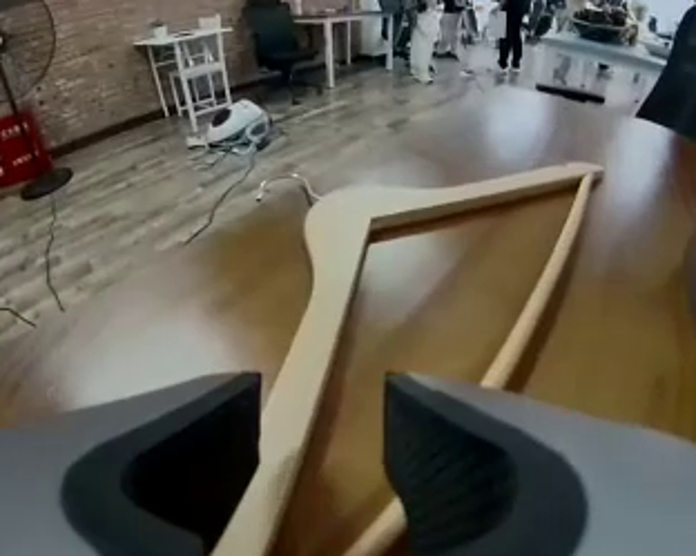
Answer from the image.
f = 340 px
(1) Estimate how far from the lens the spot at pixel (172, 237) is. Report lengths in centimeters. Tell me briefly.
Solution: Close to 143 cm.
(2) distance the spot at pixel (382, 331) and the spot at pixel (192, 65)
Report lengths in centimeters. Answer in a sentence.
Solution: I'd say 285 cm.
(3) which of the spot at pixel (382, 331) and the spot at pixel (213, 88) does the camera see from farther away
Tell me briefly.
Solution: Looks like the spot at pixel (213, 88).
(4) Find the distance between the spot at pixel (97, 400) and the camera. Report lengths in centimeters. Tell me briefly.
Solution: Roughly 14 cm from the viewpoint.
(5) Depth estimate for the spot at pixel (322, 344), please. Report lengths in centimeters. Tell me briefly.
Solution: Maybe 16 cm.
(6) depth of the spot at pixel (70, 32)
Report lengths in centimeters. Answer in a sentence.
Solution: The spot at pixel (70, 32) sits about 167 cm away.
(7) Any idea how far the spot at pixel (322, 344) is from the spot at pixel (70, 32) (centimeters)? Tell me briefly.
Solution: 323 cm or so.
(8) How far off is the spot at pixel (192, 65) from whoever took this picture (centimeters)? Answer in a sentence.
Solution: The depth is 213 cm.
